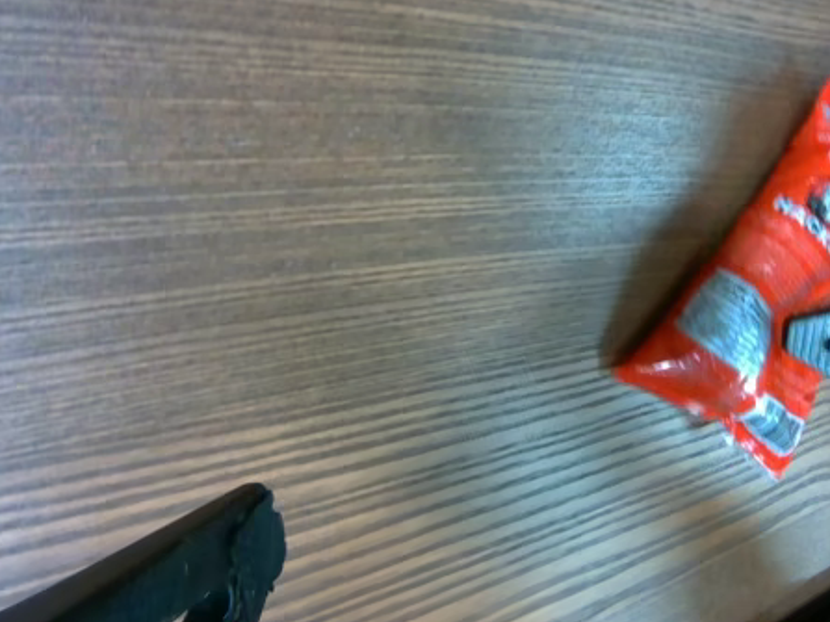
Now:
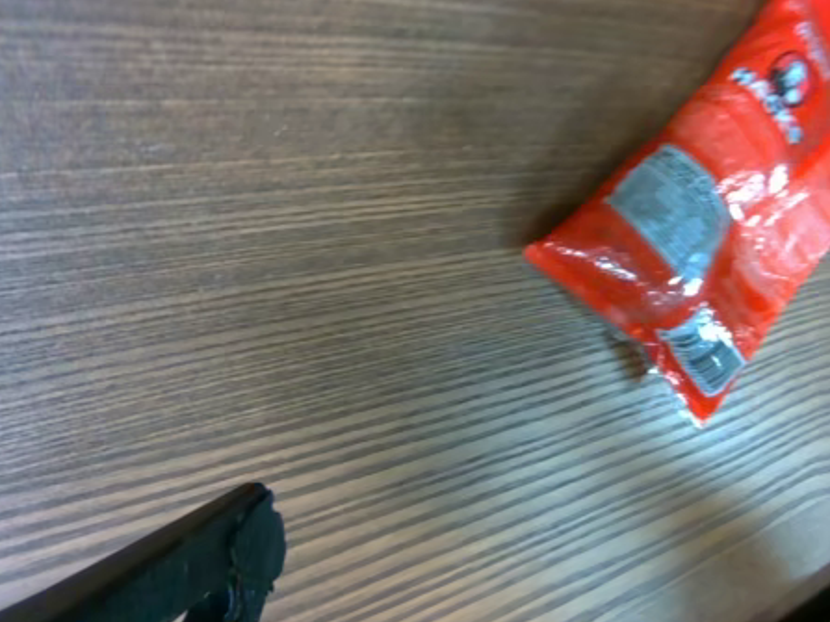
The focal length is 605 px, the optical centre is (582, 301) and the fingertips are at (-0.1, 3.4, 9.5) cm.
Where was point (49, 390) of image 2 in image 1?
[136, 361]
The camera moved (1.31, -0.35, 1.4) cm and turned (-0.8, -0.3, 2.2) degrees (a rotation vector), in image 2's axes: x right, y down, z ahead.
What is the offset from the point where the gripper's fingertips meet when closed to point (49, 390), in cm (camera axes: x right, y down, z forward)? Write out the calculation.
Match in image 1: (136, 361)
Lens distortion: small
Corrected for the turn = (136, 361) rotated by (0.8, 0.3, -2.2) degrees = (144, 369)
Disparity in x = 144 - 49 = 95 px
Pixels from centre = 144 - 582 = -438 px
Depth = (focal length · move right - pixels from centre · move ahead) / disparity = (605 · 1.31 - (-438) · 1.4) / 95 = (792.55 - (-613.2)) / 95 = 1405.75 / 95 = 14.8 cm
Right of the camera ≈ -13.2 cm
Down from the camera ≈ 2.2 cm
Offset = (right, down, depth) - fingertips = (-13.2, 2.2, 14.8) - (-0.1, 3.4, 9.5) = (-13.1, -1.2, 5.3) cm
If I closed now, would that point be between the fingertips? no
